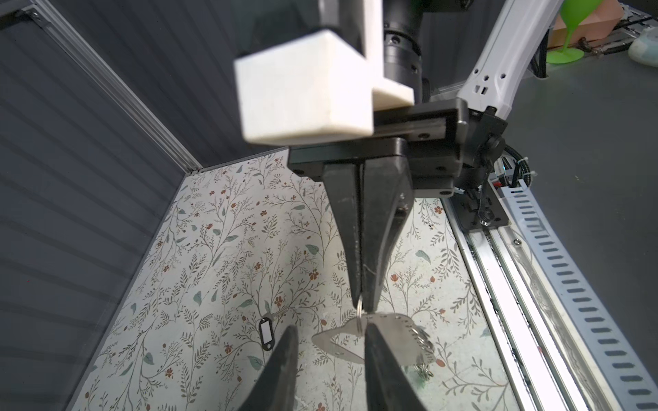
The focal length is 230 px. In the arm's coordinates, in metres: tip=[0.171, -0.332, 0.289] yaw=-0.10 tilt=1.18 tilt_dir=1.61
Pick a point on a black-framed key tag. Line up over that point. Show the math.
Black-framed key tag: at (266, 331)
Going straight down, the gripper lands at: (397, 387)
Offset right in the image ≈ -0.200 m
Offset up in the image ≈ 0.075 m
Image right, in the arm's axes = (cos(yaw), sin(yaw)) = (cos(-0.10), sin(-0.10)) = (0.995, -0.100)
Image up, in the arm's axes = (-sin(yaw), cos(yaw)) = (0.100, 0.995)
Move = offset right * image right + offset up * image up = -0.200 * (0.995, -0.100) + 0.075 * (0.100, 0.995) = (-0.192, 0.095) m
Target = tip + move = (0.171, -0.332) + (-0.192, 0.095) = (-0.021, -0.237) m
Length of the move = sqrt((-0.192)^2 + 0.095^2) = 0.214 m
Lined up already (within 0.02 m)? 0.214 >= 0.02, so no
